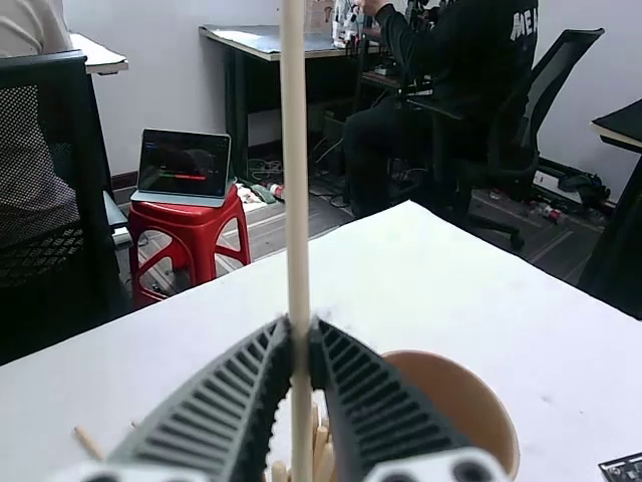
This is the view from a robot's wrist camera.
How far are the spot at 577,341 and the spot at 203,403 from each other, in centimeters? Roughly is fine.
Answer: 51 cm
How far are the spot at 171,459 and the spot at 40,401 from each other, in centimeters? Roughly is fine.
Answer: 38 cm
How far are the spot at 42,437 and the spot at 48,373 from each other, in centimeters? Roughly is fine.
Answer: 6 cm
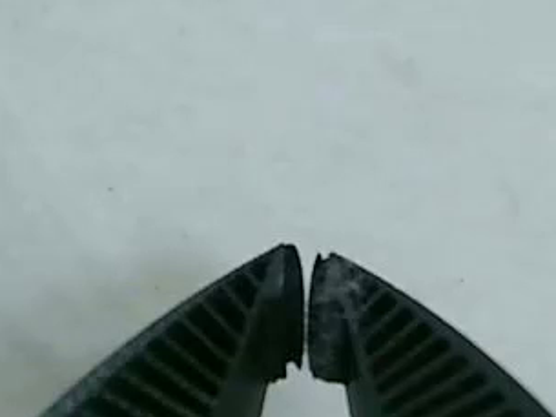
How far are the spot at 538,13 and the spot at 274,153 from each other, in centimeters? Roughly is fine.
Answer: 6 cm
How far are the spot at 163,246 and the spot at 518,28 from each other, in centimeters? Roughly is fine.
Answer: 8 cm
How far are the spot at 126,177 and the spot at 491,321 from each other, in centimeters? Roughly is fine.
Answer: 7 cm
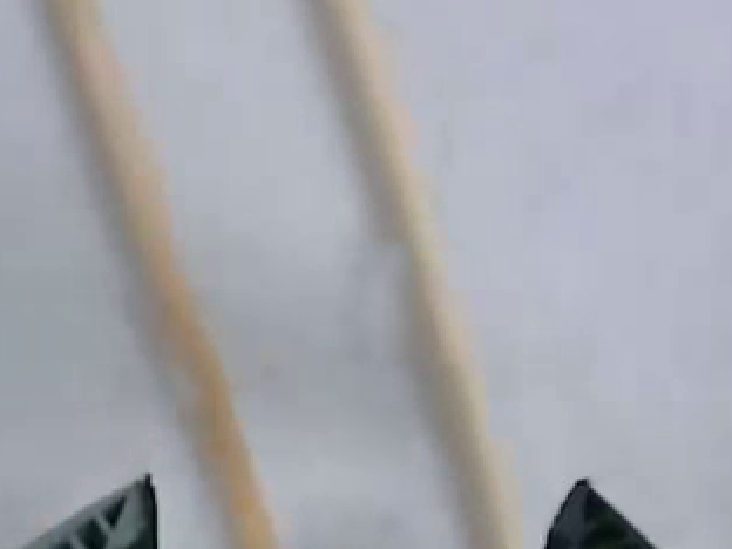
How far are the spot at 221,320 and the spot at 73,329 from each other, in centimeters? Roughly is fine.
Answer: 2 cm
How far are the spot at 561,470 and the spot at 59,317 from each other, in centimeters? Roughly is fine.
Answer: 8 cm
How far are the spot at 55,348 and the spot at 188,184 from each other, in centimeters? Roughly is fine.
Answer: 3 cm
